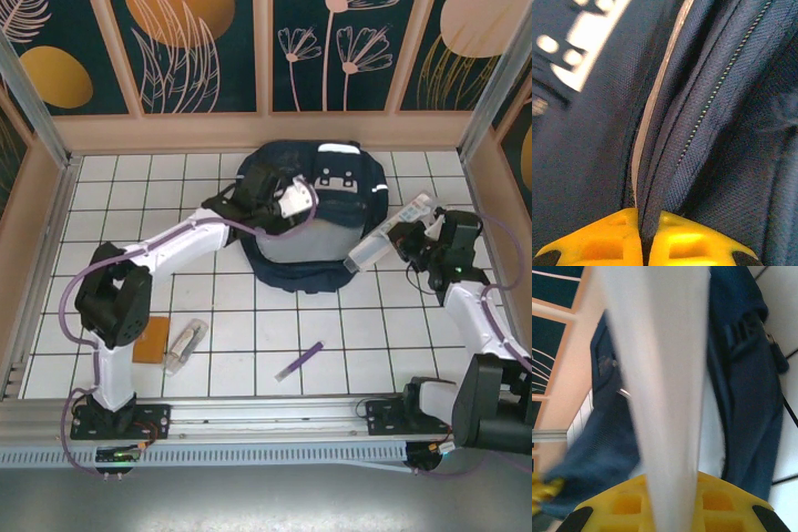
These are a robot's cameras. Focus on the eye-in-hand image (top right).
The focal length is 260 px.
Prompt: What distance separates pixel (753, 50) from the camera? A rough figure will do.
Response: 8 centimeters

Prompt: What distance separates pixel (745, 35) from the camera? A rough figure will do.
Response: 8 centimeters

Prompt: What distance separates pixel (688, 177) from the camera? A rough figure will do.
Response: 9 centimeters

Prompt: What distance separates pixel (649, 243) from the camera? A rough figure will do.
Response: 7 centimeters

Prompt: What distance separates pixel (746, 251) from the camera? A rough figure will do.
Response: 7 centimeters

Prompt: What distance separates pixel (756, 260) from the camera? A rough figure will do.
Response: 6 centimeters

